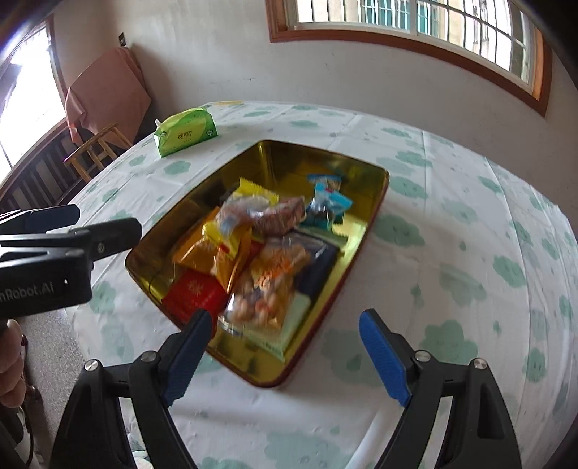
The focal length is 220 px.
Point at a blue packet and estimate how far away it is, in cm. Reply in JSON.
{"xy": [327, 206], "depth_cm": 21.5}
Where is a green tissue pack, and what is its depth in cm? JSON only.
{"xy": [186, 134], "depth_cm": 37.9}
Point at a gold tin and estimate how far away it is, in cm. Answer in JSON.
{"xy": [267, 159], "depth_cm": 29.0}
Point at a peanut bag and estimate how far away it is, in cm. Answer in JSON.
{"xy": [267, 285], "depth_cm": 15.3}
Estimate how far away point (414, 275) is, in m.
0.189
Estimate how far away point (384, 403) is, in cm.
12.5
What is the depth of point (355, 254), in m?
0.154
